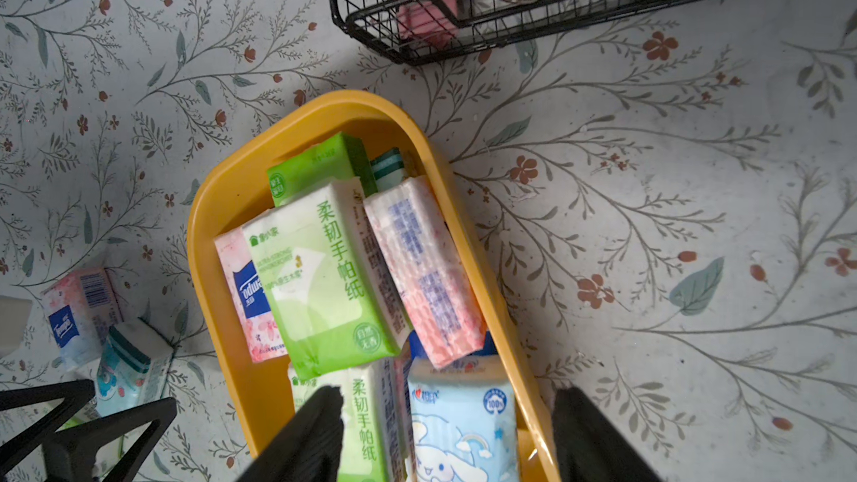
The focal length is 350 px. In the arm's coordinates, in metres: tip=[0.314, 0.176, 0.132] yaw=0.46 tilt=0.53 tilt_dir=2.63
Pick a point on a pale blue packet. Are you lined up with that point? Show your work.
Pale blue packet: at (462, 397)
Where the gripper would land: (497, 326)
Gap right in the picture ≈ -0.019 m
Gap up in the picture ≈ -0.035 m
Picture right, in the arm's axes = (cos(yaw), sin(yaw)) = (cos(0.46), sin(0.46)) = (0.896, 0.444)
Picture up, in the arm's axes = (-sin(yaw), cos(yaw)) = (-0.444, 0.896)
Move = gap right · picture right + gap up · picture up = -0.019 · (0.896, 0.444) + (-0.035) · (-0.444, 0.896) = (-0.001, -0.040) m
Target = tip + move = (0.314, 0.176) + (-0.001, -0.040) = (0.313, 0.136) m
Distance to move = √((-0.001)² + (-0.040)²) = 0.040 m
Lined up (within 0.02 m)? 0.040 ≥ 0.02, so no
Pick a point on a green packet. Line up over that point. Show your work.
Green packet: at (334, 158)
Where the gripper would land: (497, 326)
Gap right in the picture ≈ -0.091 m
Gap up in the picture ≈ 0.071 m
Picture right, in the arm's axes = (cos(yaw), sin(yaw)) = (cos(0.46), sin(0.46)) = (0.896, 0.444)
Picture up, in the arm's axes = (-sin(yaw), cos(yaw)) = (-0.444, 0.896)
Move = gap right · picture right + gap up · picture up = -0.091 · (0.896, 0.444) + 0.071 · (-0.444, 0.896) = (-0.113, 0.023) m
Target = tip + move = (0.314, 0.176) + (-0.113, 0.023) = (0.201, 0.199) m
Distance to move = √((-0.113)² + 0.023²) = 0.115 m
Already lined up (within 0.02 m)? 0.115 ≥ 0.02, so no
